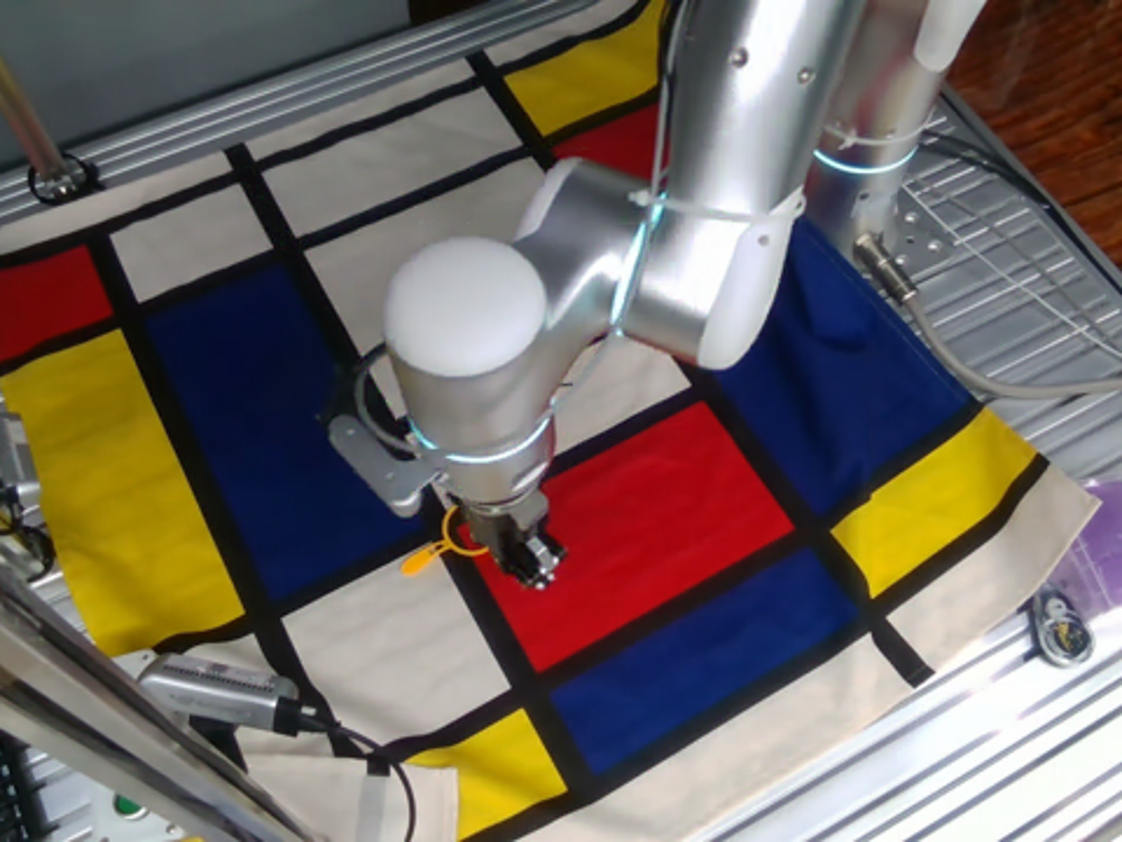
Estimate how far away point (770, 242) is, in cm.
64.8
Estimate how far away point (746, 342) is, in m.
0.679
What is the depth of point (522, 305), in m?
0.589
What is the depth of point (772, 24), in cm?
58.4
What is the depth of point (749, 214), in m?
0.636
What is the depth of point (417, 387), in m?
0.632
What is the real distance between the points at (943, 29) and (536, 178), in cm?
43.6
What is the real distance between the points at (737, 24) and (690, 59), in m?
0.035
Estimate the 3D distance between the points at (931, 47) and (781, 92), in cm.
40.8
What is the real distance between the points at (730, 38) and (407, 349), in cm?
24.7
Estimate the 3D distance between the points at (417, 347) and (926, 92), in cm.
63.8
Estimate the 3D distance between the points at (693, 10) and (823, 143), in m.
0.502
